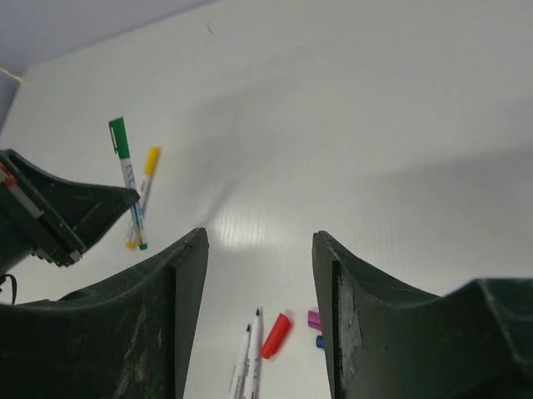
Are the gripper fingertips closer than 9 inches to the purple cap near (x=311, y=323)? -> Yep.
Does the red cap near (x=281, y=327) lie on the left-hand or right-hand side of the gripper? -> Right.
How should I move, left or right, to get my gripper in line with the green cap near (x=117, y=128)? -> Left.
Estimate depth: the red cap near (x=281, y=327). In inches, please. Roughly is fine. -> 12 inches.
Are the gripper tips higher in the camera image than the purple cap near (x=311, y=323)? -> Yep.
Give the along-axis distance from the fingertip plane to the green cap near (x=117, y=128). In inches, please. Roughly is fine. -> 7 inches.
